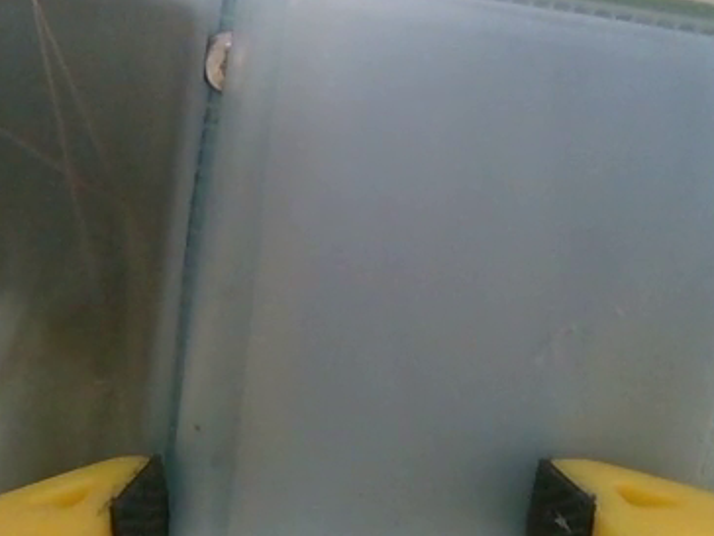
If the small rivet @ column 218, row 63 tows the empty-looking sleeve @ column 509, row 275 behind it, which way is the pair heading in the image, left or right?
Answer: Left.
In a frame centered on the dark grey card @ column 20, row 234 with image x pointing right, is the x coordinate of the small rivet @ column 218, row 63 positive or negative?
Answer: Positive.
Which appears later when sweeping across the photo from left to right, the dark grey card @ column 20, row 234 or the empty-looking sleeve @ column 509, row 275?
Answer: The empty-looking sleeve.
